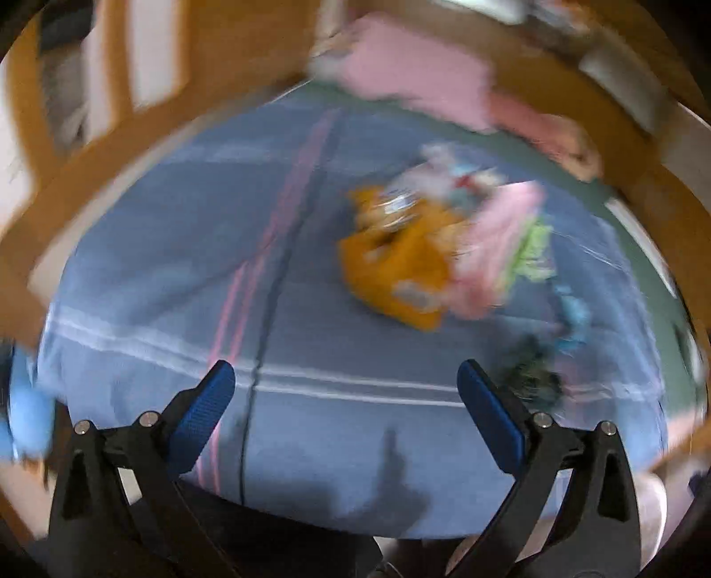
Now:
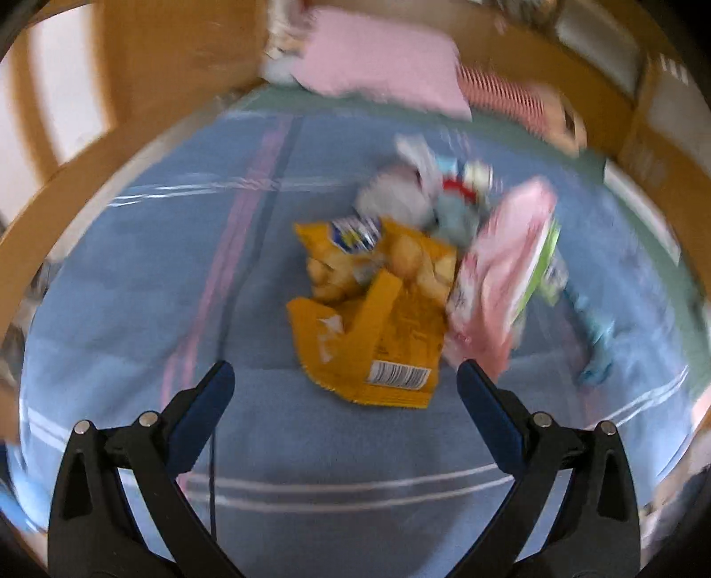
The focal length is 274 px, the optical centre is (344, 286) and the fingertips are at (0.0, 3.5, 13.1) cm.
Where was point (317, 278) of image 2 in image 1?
[360, 227]
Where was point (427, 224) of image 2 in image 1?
[442, 205]
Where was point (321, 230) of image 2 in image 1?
[365, 196]
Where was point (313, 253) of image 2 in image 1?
[359, 210]
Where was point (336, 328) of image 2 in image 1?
[373, 259]
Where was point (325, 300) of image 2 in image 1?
[364, 244]
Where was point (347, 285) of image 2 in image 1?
[382, 235]
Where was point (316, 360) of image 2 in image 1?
[357, 277]
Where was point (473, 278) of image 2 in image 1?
[466, 244]
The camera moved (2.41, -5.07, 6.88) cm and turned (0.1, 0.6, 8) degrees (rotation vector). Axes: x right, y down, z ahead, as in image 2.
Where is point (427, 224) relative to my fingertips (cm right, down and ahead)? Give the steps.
Same point in image 1: (442, 205)
Lens distortion: too large to triangulate
Estimated depth ≈ 22.1 cm
Right of the camera ≈ 7.0 cm
Down from the camera ≈ -5.2 cm
From the fingertips = (right, down, depth) - fingertips = (7.0, -5.2, 22.1) - (0.0, 3.5, 13.1) = (7.0, -8.7, 9.0) cm
If I closed now, would that point be between the fingertips? no
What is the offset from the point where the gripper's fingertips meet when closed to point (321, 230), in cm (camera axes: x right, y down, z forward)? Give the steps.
Same point in image 1: (365, 196)
Lens distortion: too large to triangulate
Estimated depth ≈ 17.5 cm
Right of the camera = (x - centre x) · depth / focal length = (321 - 344) · 17.5 / 274 = -1.5 cm
Down from the camera = (y - centre y) · depth / focal length = (230 - 286) · 17.5 / 274 = -3.6 cm
From the fingertips = (right, down, depth) - fingertips = (-1.5, -3.6, 17.5) - (0.0, 3.5, 13.1) = (-1.5, -7.1, 4.4) cm
If I closed now, would that point be between the fingertips? no
